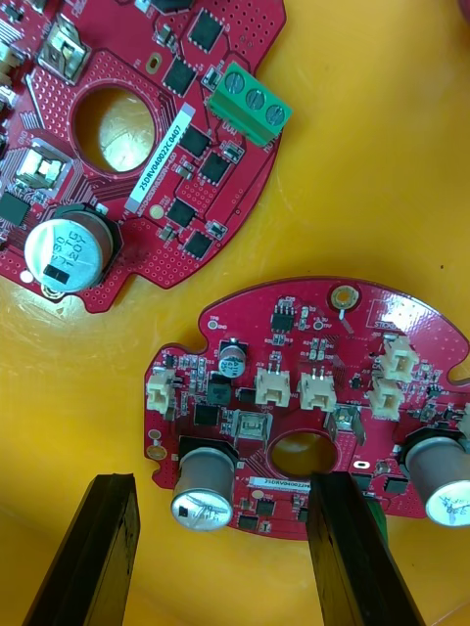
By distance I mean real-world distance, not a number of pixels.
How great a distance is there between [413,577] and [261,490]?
0.067m

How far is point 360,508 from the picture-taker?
0.283 ft

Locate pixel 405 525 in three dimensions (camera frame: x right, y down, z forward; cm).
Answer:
(5.9, 7.3, 12.4)

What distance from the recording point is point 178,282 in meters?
0.101

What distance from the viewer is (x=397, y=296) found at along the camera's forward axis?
3.46 inches

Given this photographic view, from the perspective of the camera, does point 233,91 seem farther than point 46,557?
No

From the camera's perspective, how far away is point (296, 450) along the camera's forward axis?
4.59 inches

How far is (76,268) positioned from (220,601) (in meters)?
0.131

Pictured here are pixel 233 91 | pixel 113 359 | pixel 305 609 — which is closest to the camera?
pixel 233 91

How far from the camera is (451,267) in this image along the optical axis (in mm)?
100

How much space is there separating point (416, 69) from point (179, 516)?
123 mm

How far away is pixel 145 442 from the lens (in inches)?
4.37

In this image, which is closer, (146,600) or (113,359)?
(113,359)

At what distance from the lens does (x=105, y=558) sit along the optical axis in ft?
0.251

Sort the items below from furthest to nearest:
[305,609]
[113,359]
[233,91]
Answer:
1. [305,609]
2. [113,359]
3. [233,91]

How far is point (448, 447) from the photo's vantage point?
9.8 centimetres

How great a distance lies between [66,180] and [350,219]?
70mm

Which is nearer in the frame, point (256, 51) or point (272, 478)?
point (256, 51)

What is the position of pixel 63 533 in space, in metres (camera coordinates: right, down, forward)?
(-0.056, 0.079, 0.131)

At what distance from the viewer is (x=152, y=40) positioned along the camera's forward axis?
0.082 meters

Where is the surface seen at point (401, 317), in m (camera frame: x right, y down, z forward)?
(0.041, 0.003, 0.090)

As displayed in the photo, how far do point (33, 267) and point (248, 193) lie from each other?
52 millimetres

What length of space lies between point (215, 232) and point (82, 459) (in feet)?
0.274
